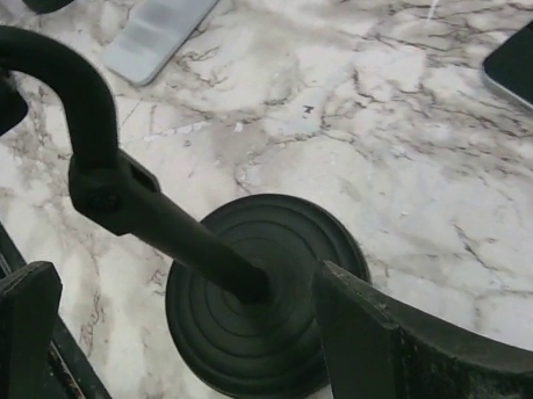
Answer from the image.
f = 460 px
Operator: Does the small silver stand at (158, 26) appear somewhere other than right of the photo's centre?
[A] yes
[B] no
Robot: [A] yes
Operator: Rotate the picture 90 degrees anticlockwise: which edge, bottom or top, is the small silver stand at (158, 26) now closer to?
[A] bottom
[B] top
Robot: [A] bottom
